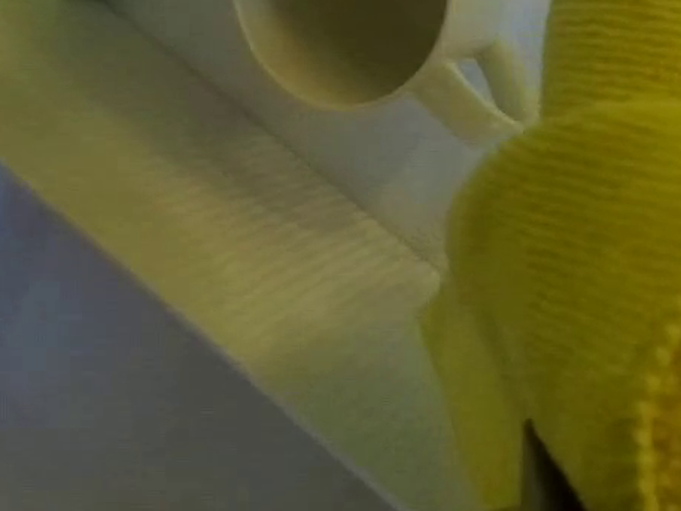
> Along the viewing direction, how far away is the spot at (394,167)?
The depth is 488 millimetres.
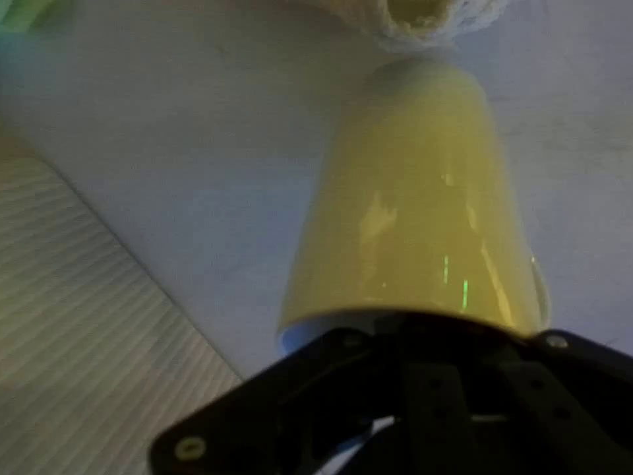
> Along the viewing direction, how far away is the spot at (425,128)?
The depth is 160 millimetres.
